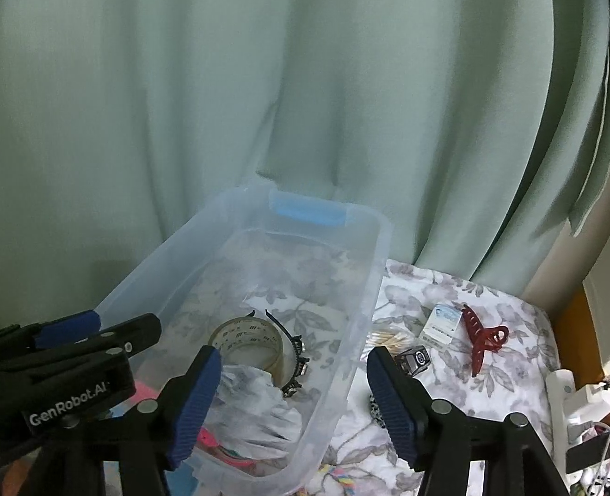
Is the floral cloth near (x=508, y=319) less than 300 mm from the camera?
[1] Yes
[2] No
Answer:
2
Guess how far the small white box near (x=441, y=324) is from the lens.
[1] 191 mm
[2] 361 mm
Answer:
2
For the green curtain near (x=332, y=88) and pixel (x=498, y=269), which is farther from the camera?
[1] pixel (x=498, y=269)
[2] the green curtain near (x=332, y=88)
Answer:
1
Verify: pixel (x=380, y=250) has smaller depth from the camera than pixel (x=306, y=317).
[1] No
[2] Yes
Answer:
2
